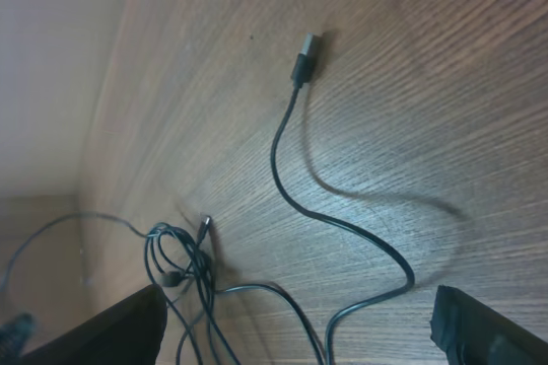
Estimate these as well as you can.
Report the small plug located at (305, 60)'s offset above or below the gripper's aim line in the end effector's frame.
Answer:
5.5 cm up.
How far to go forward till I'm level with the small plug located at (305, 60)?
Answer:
13.9 cm.
